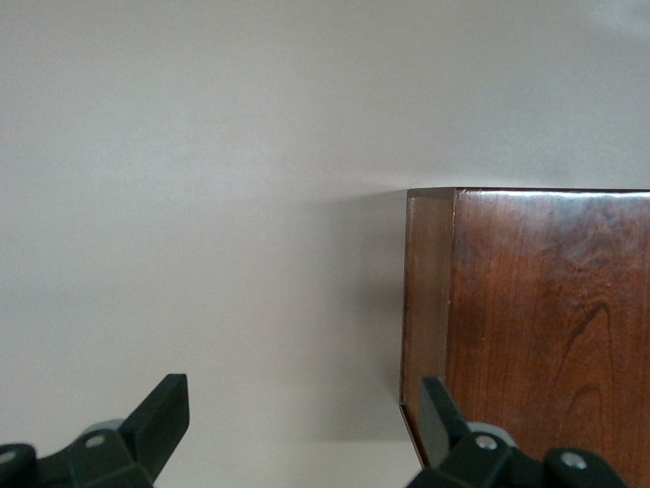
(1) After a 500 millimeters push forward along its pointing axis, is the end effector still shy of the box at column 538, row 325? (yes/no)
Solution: No.
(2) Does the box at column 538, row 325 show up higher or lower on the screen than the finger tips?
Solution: Higher.
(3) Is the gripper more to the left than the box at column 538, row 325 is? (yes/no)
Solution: Yes.
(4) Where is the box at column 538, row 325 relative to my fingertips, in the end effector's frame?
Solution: Right by 224 millimeters, down by 37 millimeters, forward by 232 millimeters.
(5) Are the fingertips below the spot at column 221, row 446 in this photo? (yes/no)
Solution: No.
